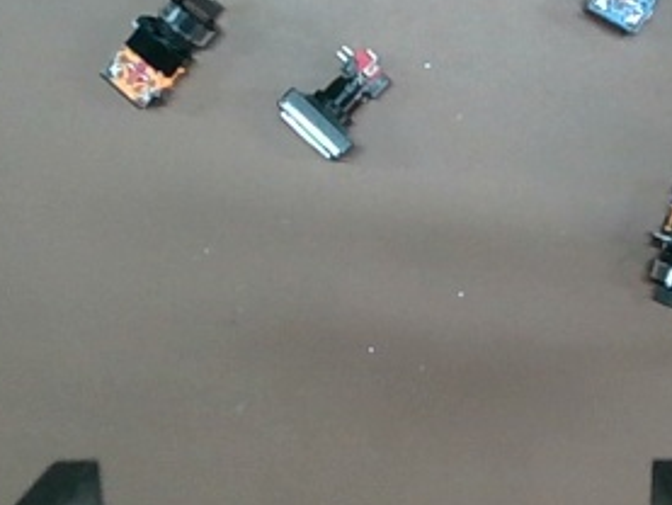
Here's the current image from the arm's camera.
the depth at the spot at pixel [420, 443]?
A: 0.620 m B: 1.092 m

A

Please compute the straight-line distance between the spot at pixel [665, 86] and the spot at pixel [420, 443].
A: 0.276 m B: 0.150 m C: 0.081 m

A

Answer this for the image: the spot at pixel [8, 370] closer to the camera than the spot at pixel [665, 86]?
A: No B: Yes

A

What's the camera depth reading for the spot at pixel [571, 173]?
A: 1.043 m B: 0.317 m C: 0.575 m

C

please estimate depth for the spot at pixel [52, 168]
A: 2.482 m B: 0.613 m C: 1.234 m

B

